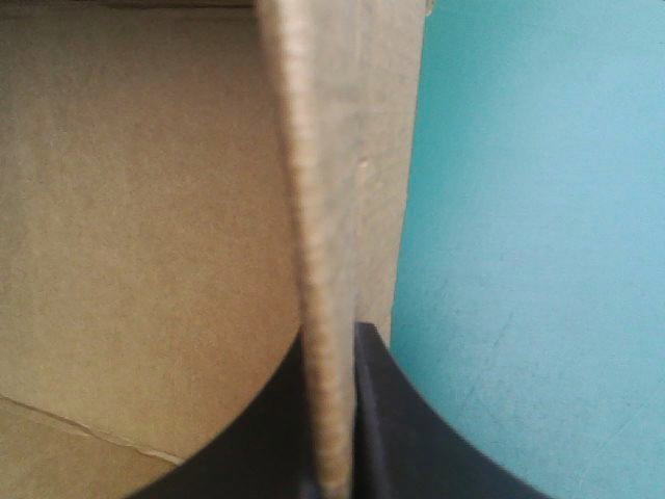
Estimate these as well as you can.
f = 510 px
distance from camera to pixel [441, 90]?
Approximately 16.3 inches.
distance from camera to pixel [575, 226]?
Approximately 13.9 inches.
distance from camera to pixel [608, 414]?
Approximately 12.1 inches.
distance from camera to pixel [402, 408]?
Approximately 3.3 inches.
